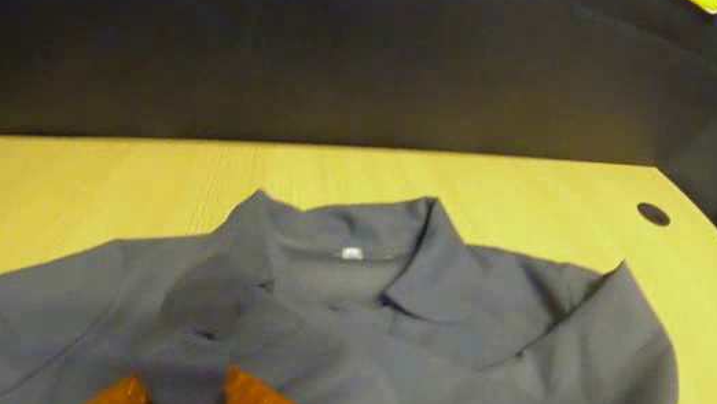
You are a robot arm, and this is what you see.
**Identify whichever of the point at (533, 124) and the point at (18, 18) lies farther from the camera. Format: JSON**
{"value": "point at (533, 124)"}

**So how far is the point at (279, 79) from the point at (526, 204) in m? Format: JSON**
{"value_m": 0.315}

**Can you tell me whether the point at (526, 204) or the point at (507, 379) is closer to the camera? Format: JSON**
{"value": "point at (507, 379)"}

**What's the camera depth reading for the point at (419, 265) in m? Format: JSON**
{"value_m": 0.343}

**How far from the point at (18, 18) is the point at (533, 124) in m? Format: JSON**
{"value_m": 0.614}

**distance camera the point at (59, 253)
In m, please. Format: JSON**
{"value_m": 0.302}

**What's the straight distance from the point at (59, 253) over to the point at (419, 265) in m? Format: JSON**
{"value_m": 0.297}

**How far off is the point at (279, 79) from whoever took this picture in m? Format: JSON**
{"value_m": 0.439}

